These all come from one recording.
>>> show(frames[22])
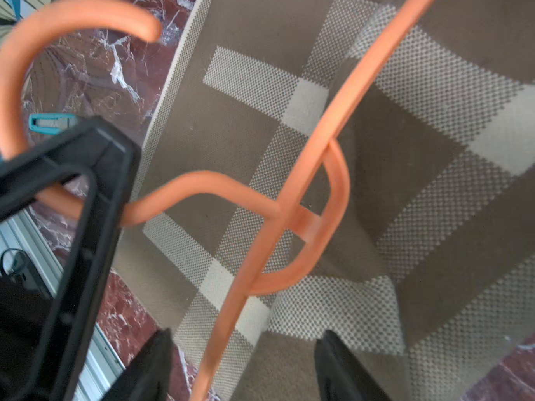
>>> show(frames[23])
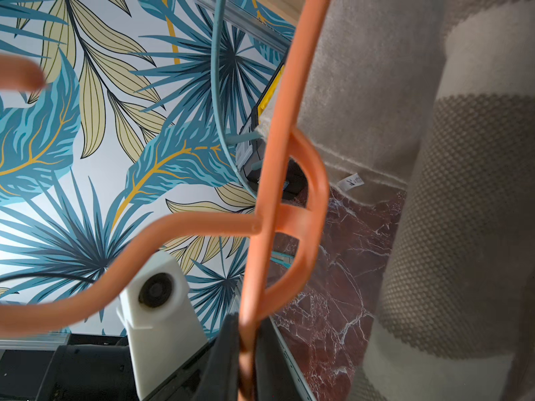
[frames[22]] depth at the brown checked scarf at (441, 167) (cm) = 14
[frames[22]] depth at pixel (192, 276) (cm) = 23
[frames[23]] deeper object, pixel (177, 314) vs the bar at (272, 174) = pixel (177, 314)
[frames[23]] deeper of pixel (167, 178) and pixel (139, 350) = pixel (167, 178)
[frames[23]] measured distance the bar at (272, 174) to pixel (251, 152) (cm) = 49
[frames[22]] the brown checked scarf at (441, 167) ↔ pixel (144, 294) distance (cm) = 26
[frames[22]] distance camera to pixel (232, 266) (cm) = 21
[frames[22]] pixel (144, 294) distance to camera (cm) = 25
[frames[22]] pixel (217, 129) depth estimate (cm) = 22
